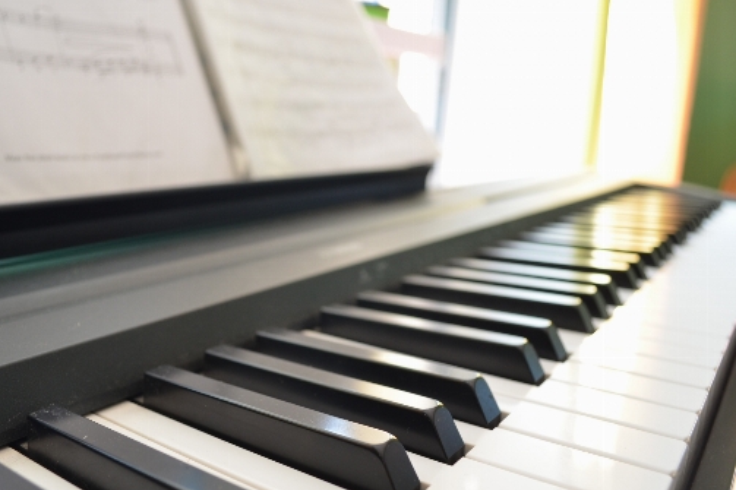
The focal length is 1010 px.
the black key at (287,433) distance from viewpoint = 0.26 m.
